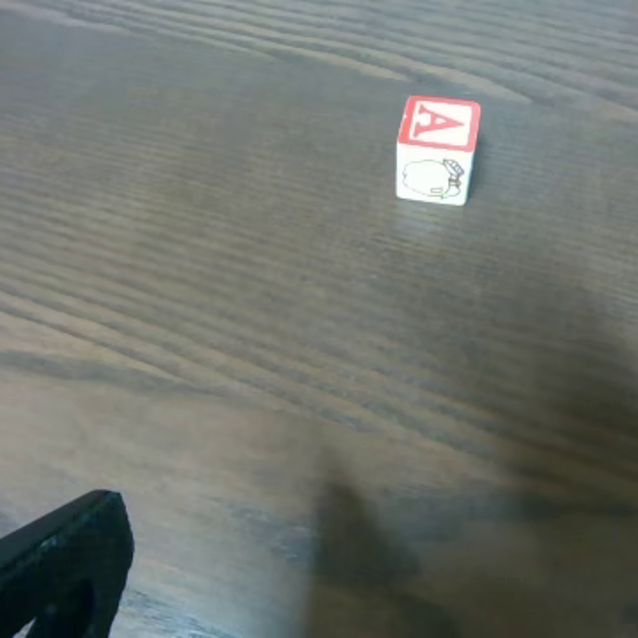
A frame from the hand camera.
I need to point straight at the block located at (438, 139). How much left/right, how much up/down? right by 0.020m and up by 0.037m
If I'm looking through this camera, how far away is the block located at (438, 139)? 0.224m
